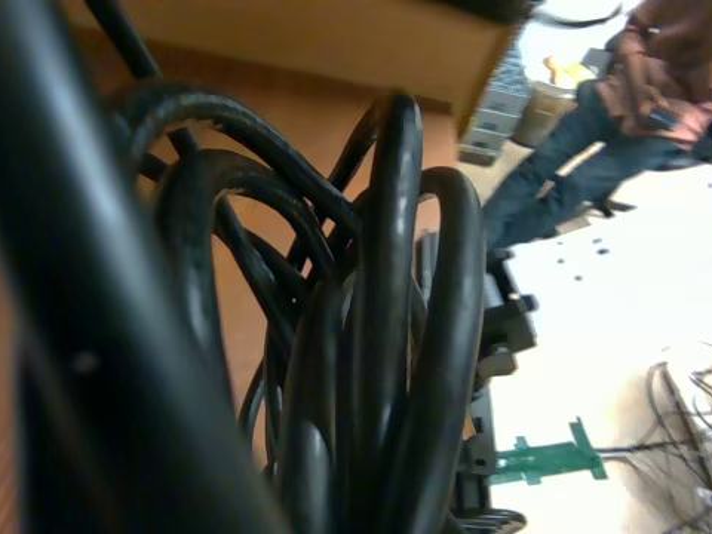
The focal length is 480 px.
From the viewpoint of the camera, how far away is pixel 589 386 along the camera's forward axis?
154.3cm

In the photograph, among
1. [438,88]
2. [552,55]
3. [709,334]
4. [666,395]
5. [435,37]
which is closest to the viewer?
[435,37]

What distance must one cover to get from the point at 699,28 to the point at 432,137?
1182mm

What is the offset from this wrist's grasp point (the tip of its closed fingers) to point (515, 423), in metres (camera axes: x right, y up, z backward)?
(0.473, -0.429, -1.326)

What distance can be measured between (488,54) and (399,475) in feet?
2.778

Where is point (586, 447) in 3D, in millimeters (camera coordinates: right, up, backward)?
(677, -530, -1408)

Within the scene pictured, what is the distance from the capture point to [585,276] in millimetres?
357

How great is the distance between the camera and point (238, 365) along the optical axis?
47.7cm

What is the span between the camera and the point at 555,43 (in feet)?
7.686

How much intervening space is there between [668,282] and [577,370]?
1.347 m

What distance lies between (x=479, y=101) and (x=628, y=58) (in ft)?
3.235

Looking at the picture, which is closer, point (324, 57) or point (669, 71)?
point (324, 57)

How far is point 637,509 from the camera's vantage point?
1.313m

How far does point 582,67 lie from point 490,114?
607 millimetres

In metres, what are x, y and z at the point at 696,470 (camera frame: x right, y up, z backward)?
(1.003, -0.601, -1.407)

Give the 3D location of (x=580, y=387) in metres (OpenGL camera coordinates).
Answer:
(0.717, -0.386, -1.534)

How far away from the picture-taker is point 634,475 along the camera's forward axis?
137.7cm

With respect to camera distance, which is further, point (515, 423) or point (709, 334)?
point (709, 334)

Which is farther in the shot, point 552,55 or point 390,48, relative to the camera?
point 552,55

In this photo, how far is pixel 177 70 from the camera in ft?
2.577

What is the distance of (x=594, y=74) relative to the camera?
219.9 centimetres

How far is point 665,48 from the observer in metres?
1.484

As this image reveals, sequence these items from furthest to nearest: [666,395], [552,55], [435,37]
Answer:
[552,55] → [666,395] → [435,37]

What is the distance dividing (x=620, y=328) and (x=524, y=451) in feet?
2.161

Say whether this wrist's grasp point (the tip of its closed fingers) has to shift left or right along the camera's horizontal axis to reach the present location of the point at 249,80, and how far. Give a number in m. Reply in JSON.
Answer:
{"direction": "left", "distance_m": 0.176}

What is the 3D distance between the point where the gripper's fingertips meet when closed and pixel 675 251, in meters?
0.345

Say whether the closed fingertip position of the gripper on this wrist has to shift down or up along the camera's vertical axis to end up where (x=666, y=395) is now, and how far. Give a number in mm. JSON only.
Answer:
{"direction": "down", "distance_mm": 385}
